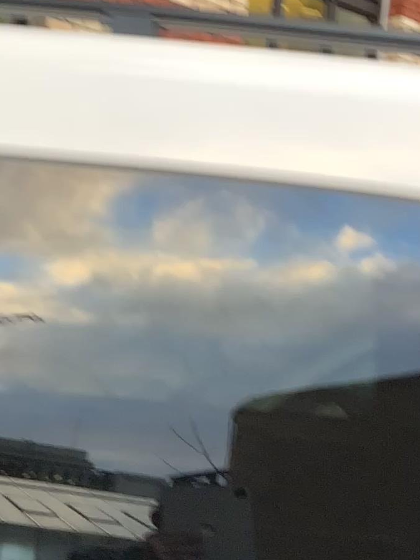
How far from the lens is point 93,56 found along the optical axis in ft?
3.62

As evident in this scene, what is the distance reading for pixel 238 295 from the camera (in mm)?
1003

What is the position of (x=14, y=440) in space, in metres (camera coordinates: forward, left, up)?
(0.96, 0.18, -0.15)

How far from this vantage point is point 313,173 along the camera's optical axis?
1.05 metres

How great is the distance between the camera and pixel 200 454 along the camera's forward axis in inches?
38.7

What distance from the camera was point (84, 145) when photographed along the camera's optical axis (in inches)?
41.6

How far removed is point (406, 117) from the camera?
1.06 m

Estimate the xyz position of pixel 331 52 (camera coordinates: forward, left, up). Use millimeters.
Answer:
(1167, -146, 272)

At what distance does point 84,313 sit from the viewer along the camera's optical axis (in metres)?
0.98

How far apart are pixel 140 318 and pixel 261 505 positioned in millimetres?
210

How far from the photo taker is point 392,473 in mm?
995

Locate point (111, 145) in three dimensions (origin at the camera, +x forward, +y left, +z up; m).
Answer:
(1.06, 0.10, 0.14)

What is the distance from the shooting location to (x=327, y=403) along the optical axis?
100cm
